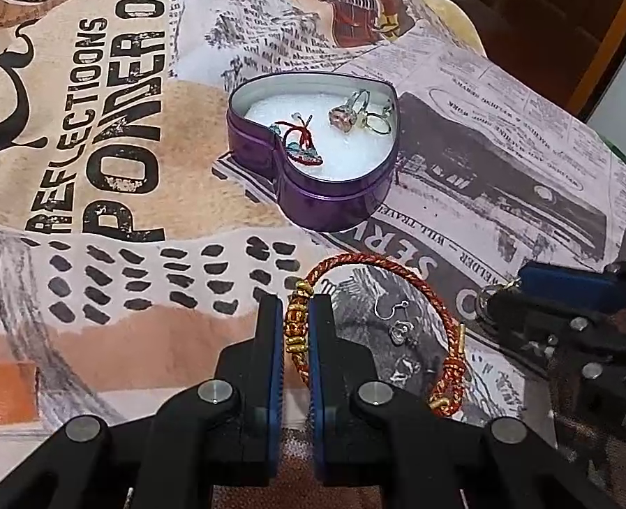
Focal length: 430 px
depth of the point at (553, 9) = 1.51 meters
the point at (198, 244) to the point at (553, 9) straight line = 2.07 meters
the point at (330, 137) z-depth = 0.23 meters
camera-to-point at (129, 220) distance = 0.20 meters
the point at (246, 309) depth (from camera) = 0.18 meters
the point at (129, 220)–the point at (330, 137) distance = 0.12 meters
the point at (403, 184) z distance from camera = 0.24 meters
further back: the point at (198, 244) or the point at (484, 407) = The point at (198, 244)
